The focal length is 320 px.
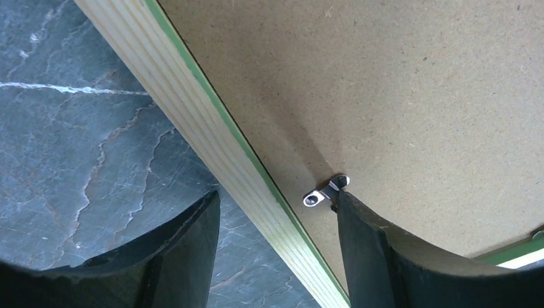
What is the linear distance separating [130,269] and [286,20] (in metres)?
0.086

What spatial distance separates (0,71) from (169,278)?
0.294ft

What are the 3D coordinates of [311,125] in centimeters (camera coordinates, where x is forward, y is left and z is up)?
(13.2, -1.6, 1.2)

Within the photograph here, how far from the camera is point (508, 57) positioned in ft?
0.395

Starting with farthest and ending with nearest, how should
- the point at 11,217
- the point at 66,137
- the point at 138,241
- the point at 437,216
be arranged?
the point at 437,216 > the point at 11,217 > the point at 66,137 > the point at 138,241

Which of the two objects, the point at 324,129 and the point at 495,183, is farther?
the point at 495,183

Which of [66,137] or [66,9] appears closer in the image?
[66,9]

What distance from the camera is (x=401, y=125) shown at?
13.6cm

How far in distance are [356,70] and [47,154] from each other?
0.408ft

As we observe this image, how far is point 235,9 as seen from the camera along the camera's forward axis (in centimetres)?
10.2

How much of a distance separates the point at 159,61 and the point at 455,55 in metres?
0.106

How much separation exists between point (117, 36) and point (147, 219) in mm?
92

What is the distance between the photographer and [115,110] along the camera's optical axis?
12.0 centimetres

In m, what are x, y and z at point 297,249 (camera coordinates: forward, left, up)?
(0.171, -0.014, -0.051)

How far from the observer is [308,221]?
0.552 feet

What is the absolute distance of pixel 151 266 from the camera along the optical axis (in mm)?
72

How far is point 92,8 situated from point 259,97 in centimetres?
5.8

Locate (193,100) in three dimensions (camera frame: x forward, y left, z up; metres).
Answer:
(0.112, 0.027, 0.018)

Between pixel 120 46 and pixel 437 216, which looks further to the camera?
pixel 437 216

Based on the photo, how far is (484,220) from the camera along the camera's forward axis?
0.181 m

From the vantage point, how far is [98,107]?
0.391 ft

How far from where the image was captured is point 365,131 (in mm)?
136

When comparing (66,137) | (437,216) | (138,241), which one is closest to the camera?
(138,241)
